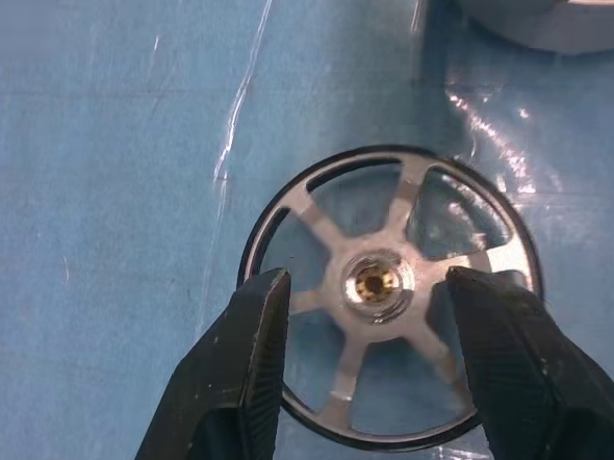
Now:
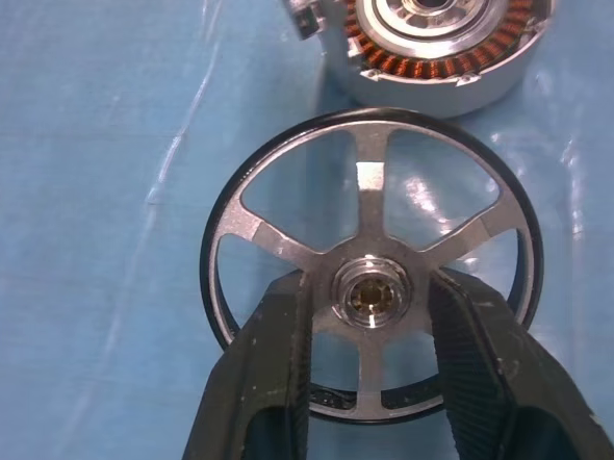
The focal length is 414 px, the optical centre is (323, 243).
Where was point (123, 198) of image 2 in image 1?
[184, 171]
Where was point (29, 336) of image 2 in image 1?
[105, 338]
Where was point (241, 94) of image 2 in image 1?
[318, 24]
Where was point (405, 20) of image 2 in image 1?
out of view
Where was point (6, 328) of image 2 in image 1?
[79, 328]
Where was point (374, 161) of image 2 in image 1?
moved
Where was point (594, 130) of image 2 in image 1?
out of view
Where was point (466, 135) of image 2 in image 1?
moved
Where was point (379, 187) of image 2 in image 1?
moved
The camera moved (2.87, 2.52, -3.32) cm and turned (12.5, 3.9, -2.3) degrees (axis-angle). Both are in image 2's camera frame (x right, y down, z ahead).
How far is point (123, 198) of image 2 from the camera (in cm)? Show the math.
Same point in image 1: (184, 171)
Lens distortion: small
Corrected for the turn = (184, 171) rotated by (-12.5, -3.9, 2.3) degrees = (155, 255)
Shift in y = 255 - 198 = 57 px
Pixels from centre = 255 - 243 = 12 px
Depth = (focal length * move down - pixels from centre * move ahead) / shift = (414 * 2.52 - 12 * (-3.32)) / 57 = (1043.28 - (-39.84)) / 57 = 1083.12 / 57 = 19.0 cm
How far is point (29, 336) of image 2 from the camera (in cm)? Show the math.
Same point in image 1: (105, 338)
Lens distortion: small
Corrected for the turn = (105, 338) rotated by (-12.5, -3.9, 2.3) degrees = (42, 435)
Shift in y = 435 - 336 = 99 px
Pixels from centre = 435 - 243 = 192 px
Depth = (focal length * move down - pixels from centre * move ahead) / shift = (414 * 2.52 - 192 * (-3.32)) / 99 = (1043.28 - (-637.44)) / 99 = 1680.72 / 99 = 17.0 cm
